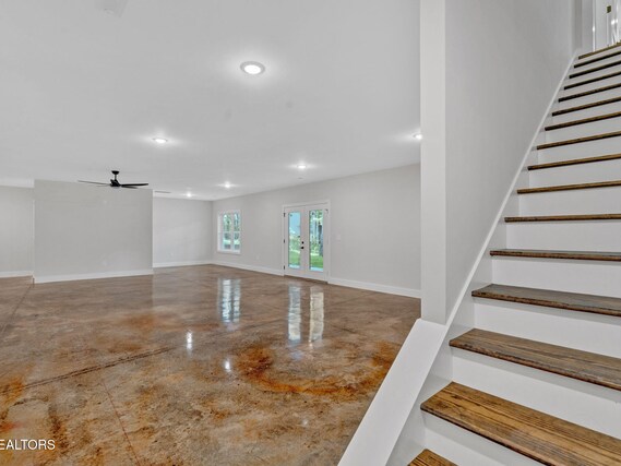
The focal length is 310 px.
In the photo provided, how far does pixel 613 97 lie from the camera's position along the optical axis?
235 cm

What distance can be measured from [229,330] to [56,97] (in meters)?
3.11

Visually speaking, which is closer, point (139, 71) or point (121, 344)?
point (139, 71)

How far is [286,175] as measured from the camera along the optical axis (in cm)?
721

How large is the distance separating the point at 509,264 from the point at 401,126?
2783 millimetres

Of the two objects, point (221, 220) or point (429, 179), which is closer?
point (429, 179)

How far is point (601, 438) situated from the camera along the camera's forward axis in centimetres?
97

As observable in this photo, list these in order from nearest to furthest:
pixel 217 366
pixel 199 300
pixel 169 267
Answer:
1. pixel 217 366
2. pixel 199 300
3. pixel 169 267

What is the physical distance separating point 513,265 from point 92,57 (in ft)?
10.3

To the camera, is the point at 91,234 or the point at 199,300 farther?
the point at 91,234

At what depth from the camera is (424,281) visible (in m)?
1.34

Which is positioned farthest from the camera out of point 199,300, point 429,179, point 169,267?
point 169,267

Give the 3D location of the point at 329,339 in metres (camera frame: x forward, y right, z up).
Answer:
(3.67, 0.21, -1.25)

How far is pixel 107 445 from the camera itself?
1846 millimetres

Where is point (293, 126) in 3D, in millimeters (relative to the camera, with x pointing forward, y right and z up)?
(3909, -221, 1334)

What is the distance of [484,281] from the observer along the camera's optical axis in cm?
156

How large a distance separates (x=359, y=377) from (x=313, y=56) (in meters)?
2.64

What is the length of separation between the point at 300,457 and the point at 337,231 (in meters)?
6.04

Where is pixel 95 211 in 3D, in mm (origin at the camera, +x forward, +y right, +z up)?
(8319, -5772, 586)

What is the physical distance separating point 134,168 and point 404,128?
530 cm

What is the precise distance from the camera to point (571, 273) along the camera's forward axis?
143cm

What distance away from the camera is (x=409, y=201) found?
6.14m

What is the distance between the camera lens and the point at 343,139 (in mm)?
4489
